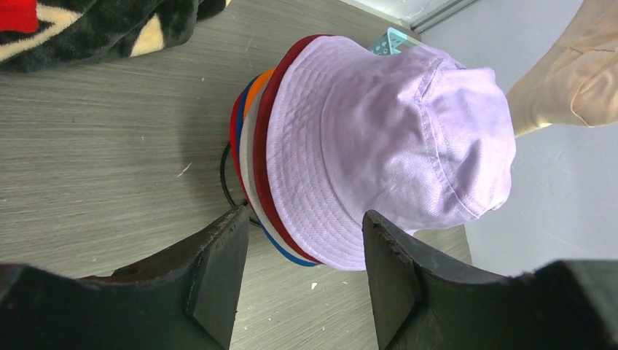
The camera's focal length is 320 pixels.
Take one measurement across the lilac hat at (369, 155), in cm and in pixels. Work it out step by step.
Real span ≈ 18.6 cm
Opposite edges: (267, 145), (509, 170)
Span in the image = √((509 − 267)² + (170 − 145)²) = 243 px
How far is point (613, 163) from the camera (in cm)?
59.6
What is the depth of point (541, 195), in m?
0.684
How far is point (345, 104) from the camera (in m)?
0.233
